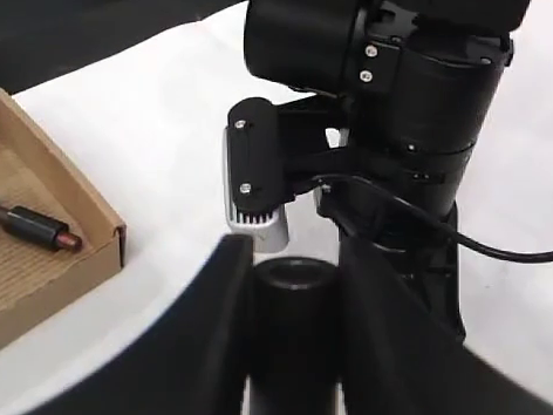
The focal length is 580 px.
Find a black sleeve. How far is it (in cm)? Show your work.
Position in the image: (291, 347)
Opposite edges: (252, 342), (341, 342)
Size in the image = 341 - 252 = 89 px
Real size ≈ 1.6 cm
Depth = focal length × real size / size in the image = 580 × 1.6 / 89 = 10.4 cm
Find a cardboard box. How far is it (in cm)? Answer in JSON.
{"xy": [59, 160], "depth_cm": 35.1}
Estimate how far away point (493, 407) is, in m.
0.063
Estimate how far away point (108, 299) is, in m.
0.332
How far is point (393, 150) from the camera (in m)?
0.243
